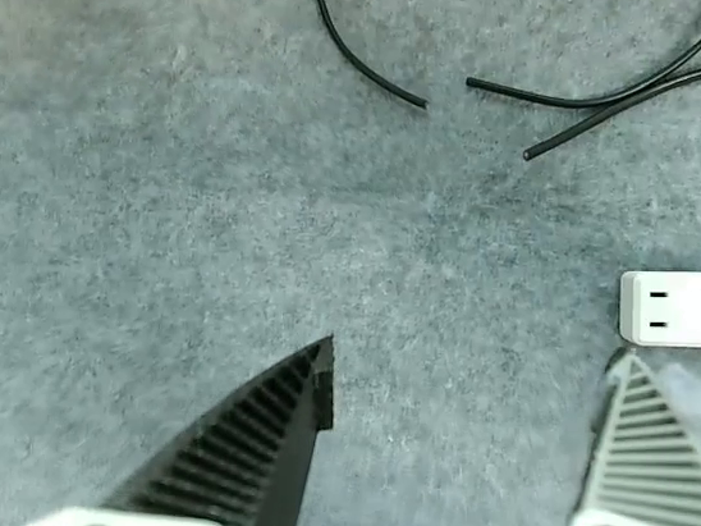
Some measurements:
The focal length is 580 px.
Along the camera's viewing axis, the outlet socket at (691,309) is 22.4 cm out.
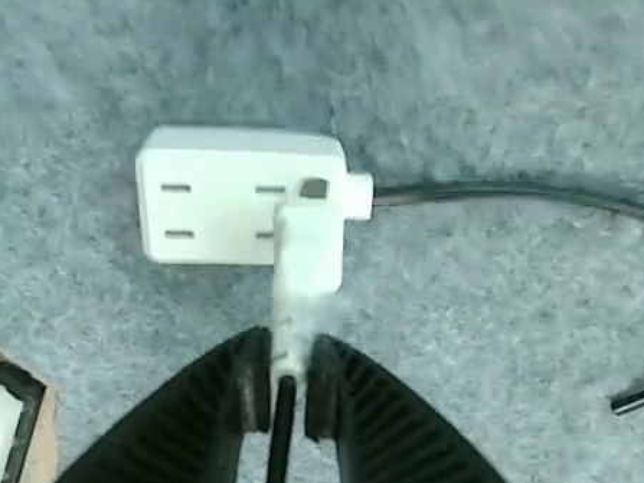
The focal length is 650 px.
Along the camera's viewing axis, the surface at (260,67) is 15.7 cm out.
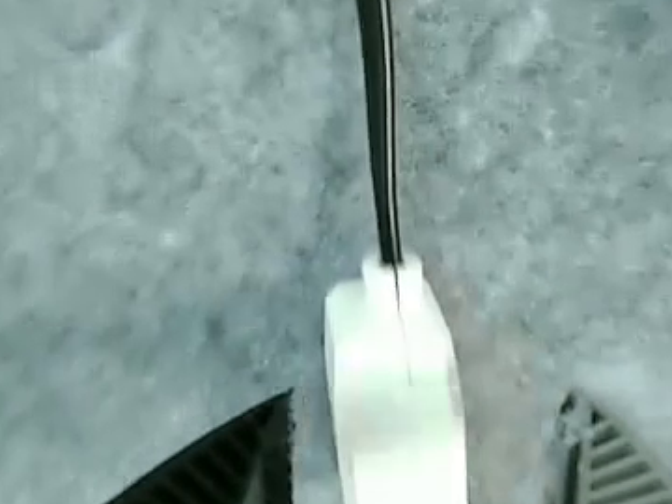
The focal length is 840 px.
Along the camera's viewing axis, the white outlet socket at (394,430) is 12.8 cm out.
